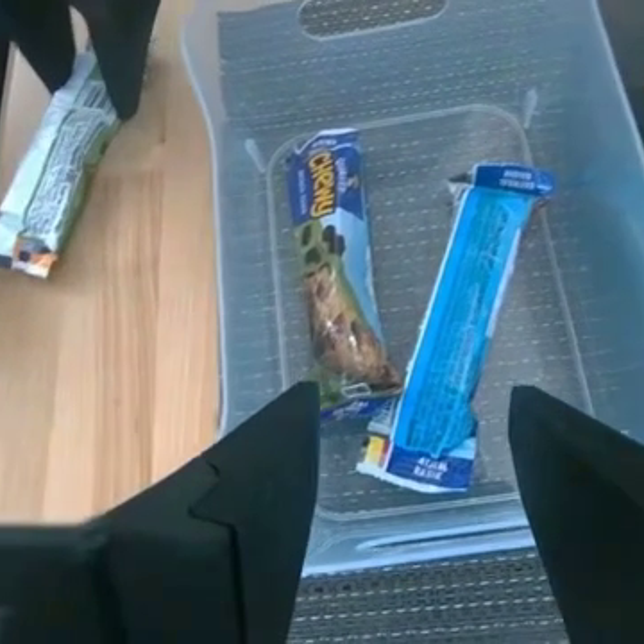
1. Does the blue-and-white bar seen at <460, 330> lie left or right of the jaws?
That's right.
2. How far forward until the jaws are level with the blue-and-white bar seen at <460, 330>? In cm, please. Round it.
About 10 centimeters.
